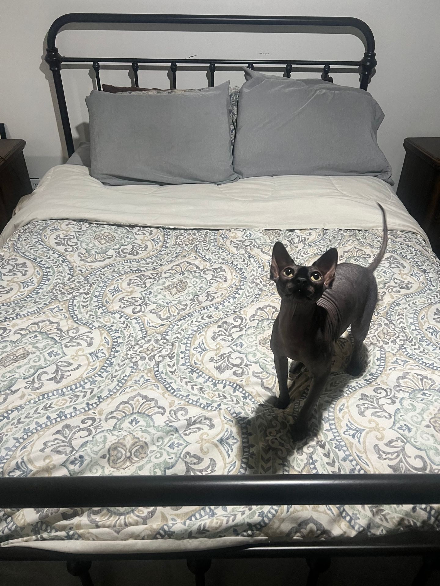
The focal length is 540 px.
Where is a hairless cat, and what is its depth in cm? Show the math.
Position in the image: (320, 317)
Edge pixels: (293, 439), (378, 203)
Span in the image = sqrt((378 - 293)^2 + (439 - 203)^2) = 251 px
Physical span ≈ 51.5 cm
Depth = focal length * physical span / span in the image = 540 * 51.5 / 251 = 110.8 cm
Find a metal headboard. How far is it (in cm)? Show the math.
Position in the image: (209, 22)
Edge pixels: (44, 59), (373, 38)
Span in the image = sqrt((373 - 44)^2 + (59 - 38)^2) = 330 px
Physical span ≈ 155.6 cm
Depth = focal length * physical span / span in the image = 540 * 155.6 / 330 = 254.6 cm
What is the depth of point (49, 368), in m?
1.376
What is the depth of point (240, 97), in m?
2.487
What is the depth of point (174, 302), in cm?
165.1
